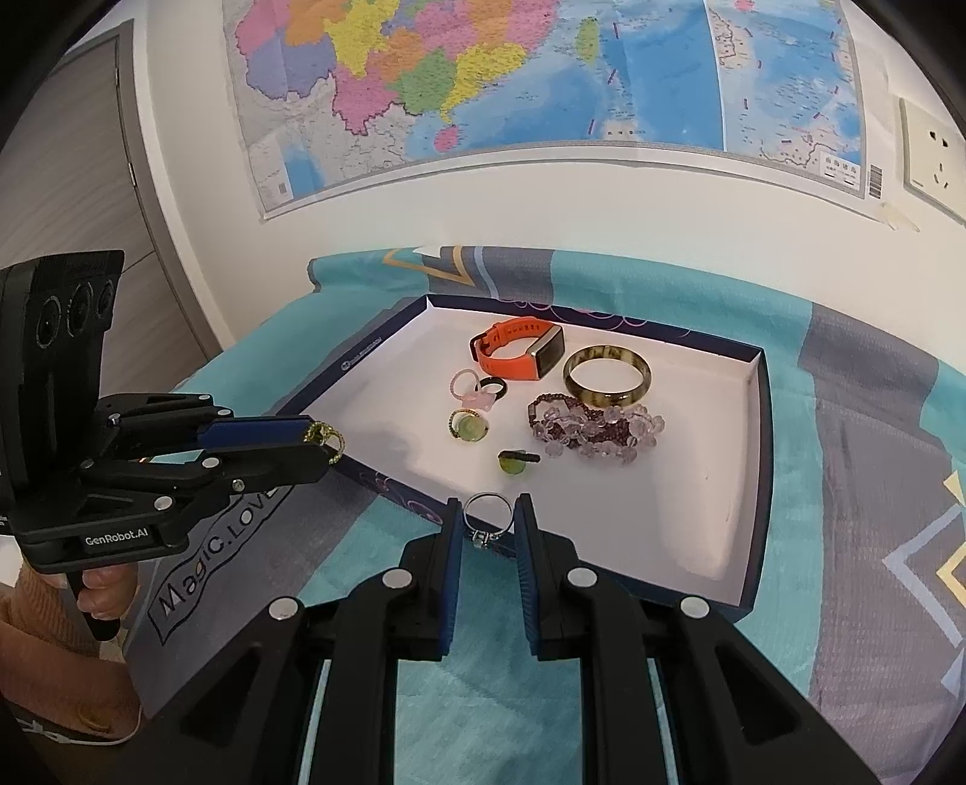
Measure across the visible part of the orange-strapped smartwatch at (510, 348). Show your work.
Physical size ≈ 7.0 cm
Edges: (470, 348), (564, 348)
Size in the image = 564 - 470 = 94 px
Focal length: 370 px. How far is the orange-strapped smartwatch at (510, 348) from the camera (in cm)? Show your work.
Distance = focal length × physical size / size in the image = 370 × 7.0 / 94 = 27.6 cm
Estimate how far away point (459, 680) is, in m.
0.127
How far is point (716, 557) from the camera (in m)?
0.143
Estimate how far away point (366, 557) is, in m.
0.180
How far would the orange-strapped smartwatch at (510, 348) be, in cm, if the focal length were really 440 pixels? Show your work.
Distance = focal length × physical size / size in the image = 440 × 7.0 / 94 = 32.8 cm
